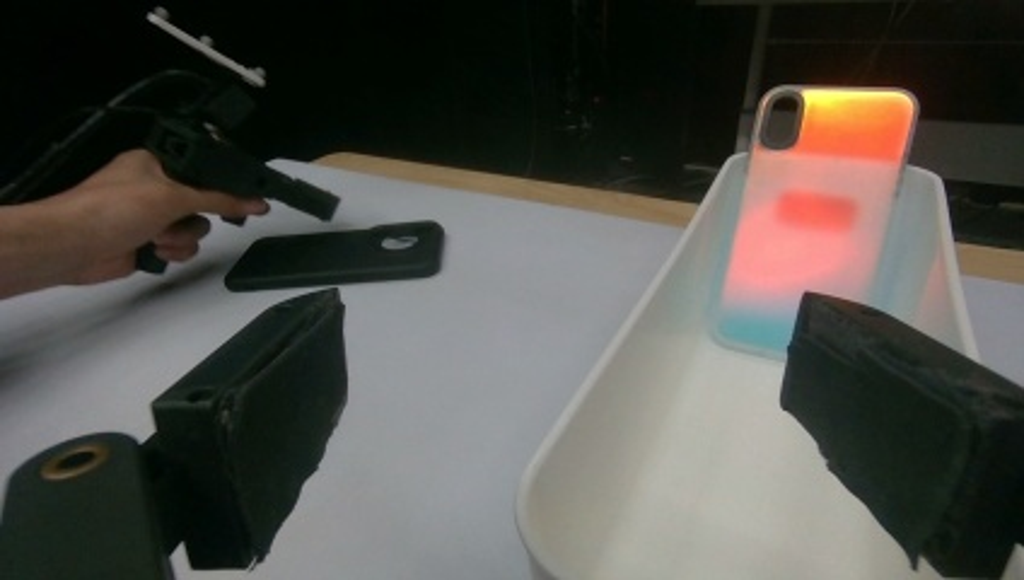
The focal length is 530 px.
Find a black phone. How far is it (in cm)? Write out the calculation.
Pixel: (392, 250)
Edge pixels: (233, 266), (440, 247)
Apparent span = √((440 - 233)² + (266 - 247)²) = 208 px
Real span ≈ 16.3 cm
Depth = focal length · real span / apparent span = 530 · 16.3 / 208 = 41.5 cm
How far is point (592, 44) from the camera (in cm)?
190.0
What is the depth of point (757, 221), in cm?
29.1
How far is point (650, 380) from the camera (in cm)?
21.1
